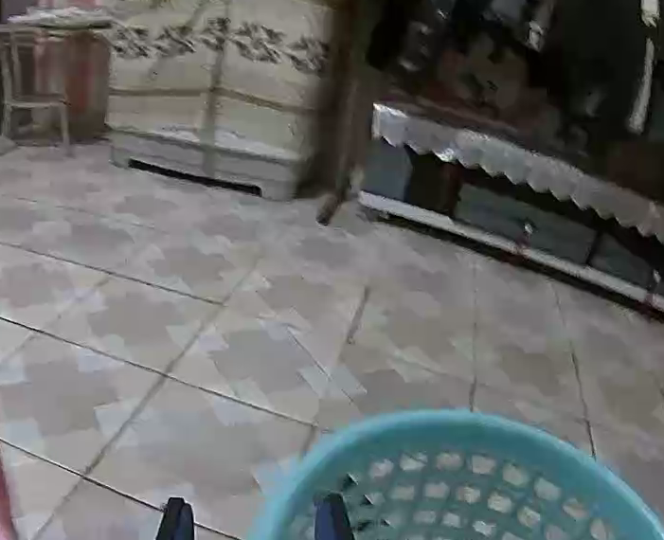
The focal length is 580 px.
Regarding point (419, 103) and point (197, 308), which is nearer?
point (197, 308)

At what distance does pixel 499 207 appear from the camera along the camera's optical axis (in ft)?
6.648

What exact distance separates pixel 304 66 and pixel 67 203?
2.935 feet

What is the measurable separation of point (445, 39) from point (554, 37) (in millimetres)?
358

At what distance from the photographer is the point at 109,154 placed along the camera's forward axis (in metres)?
2.267

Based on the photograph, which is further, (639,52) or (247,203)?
(247,203)

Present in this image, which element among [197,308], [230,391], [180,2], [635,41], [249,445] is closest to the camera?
[249,445]

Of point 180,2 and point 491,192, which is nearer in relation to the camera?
point 180,2

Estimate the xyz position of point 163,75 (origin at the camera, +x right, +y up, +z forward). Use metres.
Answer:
(-0.570, 0.709, 1.946)

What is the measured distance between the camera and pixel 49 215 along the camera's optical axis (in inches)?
65.45

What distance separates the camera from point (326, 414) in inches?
43.47

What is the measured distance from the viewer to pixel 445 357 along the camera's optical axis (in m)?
1.387

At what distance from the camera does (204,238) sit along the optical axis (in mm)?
1707

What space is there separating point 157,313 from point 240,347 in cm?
21.8

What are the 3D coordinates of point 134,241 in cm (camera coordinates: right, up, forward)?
(-55.7, 9.3, 160.1)

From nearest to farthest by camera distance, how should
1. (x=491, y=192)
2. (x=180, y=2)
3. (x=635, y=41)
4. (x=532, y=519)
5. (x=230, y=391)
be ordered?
(x=532, y=519) → (x=230, y=391) → (x=635, y=41) → (x=180, y=2) → (x=491, y=192)

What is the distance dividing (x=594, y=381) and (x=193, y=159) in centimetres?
151.6

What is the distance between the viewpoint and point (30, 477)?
0.796 metres

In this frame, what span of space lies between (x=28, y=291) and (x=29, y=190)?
2.339 feet

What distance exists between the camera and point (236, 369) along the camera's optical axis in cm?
116.9

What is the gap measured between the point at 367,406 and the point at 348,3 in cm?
141.0

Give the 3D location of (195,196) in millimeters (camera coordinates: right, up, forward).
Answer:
(-468, 264, 2005)

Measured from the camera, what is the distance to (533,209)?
1.999m
